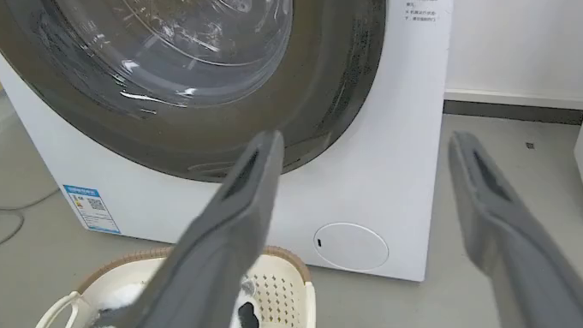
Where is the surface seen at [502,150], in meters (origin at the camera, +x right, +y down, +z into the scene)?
(0.473, -0.029, 0.887)

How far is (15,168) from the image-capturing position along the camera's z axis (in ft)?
3.535

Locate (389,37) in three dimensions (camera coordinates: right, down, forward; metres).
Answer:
(0.097, -0.127, 0.402)

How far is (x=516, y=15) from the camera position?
794 mm

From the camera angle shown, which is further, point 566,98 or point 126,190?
point 566,98

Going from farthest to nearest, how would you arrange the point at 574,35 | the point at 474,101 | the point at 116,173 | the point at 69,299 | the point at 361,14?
the point at 474,101
the point at 574,35
the point at 116,173
the point at 69,299
the point at 361,14

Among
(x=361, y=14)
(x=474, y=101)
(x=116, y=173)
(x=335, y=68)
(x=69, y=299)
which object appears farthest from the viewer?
(x=474, y=101)

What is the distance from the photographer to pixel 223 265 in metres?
0.080

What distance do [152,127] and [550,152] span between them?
802mm

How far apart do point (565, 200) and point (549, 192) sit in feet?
0.110

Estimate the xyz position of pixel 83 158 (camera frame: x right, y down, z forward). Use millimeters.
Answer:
(-311, -12, 689)

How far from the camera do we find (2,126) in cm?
124.4

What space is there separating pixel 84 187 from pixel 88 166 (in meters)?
0.058

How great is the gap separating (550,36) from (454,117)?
0.952 feet

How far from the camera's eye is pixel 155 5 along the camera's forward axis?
1.728ft

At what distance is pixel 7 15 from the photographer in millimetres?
519

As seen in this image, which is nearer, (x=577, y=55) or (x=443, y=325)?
(x=443, y=325)

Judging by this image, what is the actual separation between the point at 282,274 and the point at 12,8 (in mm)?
456

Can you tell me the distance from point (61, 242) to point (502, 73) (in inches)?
38.00

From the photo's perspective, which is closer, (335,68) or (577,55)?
(335,68)

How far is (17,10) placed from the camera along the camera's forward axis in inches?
20.31

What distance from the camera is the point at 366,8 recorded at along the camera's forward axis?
354 millimetres

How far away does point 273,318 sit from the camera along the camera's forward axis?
624 millimetres
